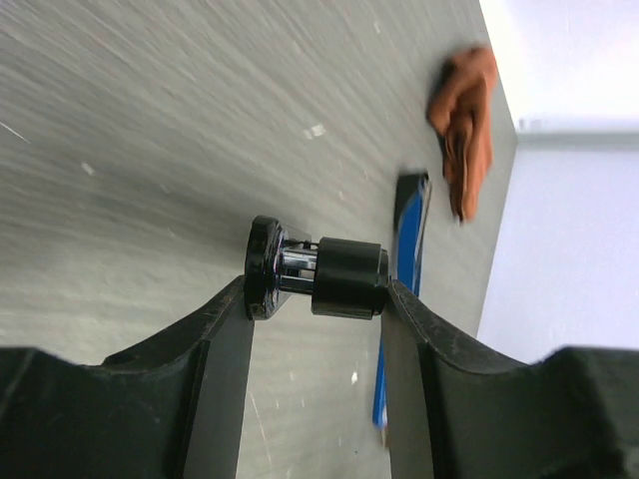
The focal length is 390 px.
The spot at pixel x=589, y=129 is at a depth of 77.4 centimetres.
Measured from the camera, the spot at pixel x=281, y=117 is 25.2 centimetres away.
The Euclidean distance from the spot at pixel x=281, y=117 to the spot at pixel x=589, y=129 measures 78.3 centimetres.
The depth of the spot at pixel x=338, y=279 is 13.7 centimetres.
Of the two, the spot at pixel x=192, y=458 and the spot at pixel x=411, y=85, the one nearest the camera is the spot at pixel x=192, y=458.
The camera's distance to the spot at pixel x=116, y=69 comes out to 16.7 centimetres.
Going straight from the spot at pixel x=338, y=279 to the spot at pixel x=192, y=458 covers 7.4 centimetres.
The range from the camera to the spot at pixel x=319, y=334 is 32.5 centimetres.
